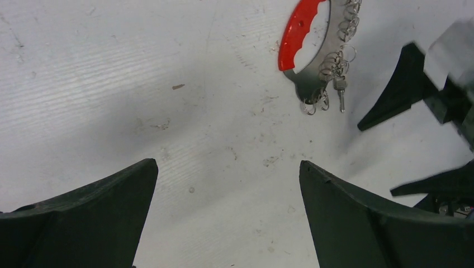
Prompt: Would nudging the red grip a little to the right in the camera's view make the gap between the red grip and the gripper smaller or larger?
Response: larger

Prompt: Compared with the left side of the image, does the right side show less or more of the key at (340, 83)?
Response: more

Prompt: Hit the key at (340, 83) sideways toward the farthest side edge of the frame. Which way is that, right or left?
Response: left

